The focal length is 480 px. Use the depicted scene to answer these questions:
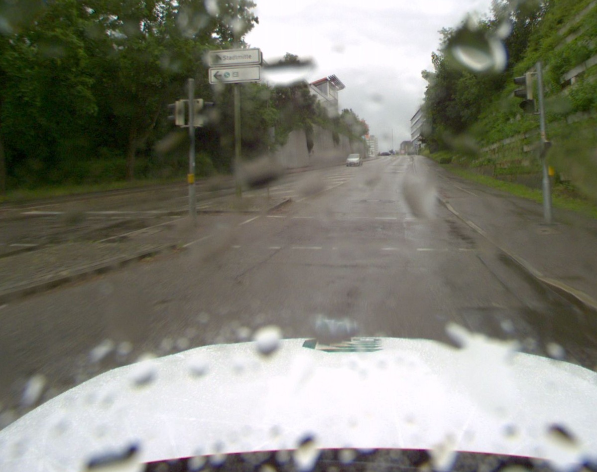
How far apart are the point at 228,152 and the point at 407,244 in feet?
102

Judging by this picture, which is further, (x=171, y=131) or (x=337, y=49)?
(x=171, y=131)

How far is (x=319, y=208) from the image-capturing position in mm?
14262

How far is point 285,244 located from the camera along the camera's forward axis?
28.3ft

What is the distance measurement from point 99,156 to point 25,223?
18846 millimetres

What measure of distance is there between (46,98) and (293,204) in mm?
12465

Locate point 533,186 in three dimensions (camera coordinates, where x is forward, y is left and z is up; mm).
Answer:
(16558, -8350, 1746)

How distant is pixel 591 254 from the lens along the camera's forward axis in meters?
6.65

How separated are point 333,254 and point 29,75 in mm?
18130

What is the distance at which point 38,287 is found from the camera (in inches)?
229

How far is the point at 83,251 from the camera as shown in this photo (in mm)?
7555

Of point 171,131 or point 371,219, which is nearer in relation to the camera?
point 371,219

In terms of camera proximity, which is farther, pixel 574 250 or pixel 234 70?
pixel 234 70

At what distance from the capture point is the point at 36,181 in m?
25.8

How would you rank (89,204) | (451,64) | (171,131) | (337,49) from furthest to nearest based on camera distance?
(451,64)
(171,131)
(89,204)
(337,49)

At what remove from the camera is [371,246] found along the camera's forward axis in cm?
820

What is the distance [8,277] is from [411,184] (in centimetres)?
2054

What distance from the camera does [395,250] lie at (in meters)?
7.82

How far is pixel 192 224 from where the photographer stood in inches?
436

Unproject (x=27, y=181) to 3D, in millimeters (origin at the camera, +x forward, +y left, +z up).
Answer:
(25435, 13639, 2844)

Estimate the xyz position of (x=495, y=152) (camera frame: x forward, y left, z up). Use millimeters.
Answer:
(24603, -10480, 4371)

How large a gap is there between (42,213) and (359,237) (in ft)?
35.4

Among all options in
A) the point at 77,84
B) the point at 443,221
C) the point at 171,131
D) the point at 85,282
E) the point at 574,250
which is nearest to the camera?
the point at 85,282
